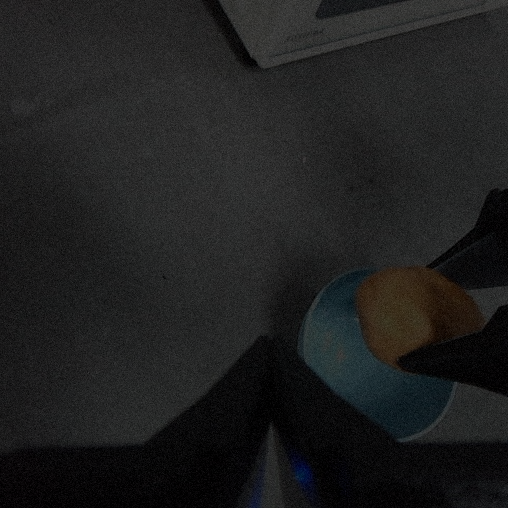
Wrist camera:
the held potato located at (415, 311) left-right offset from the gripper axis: right by 8.0 cm
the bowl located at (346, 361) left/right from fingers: right by 6.0 cm
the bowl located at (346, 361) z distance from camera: 38.2 cm
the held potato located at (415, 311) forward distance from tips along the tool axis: 13.5 cm
